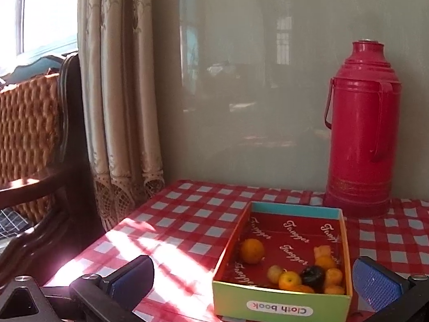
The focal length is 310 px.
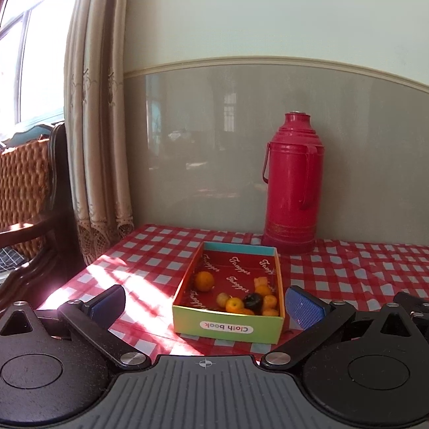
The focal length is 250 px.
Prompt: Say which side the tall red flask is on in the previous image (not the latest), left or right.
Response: right

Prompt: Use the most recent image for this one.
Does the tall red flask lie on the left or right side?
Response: right

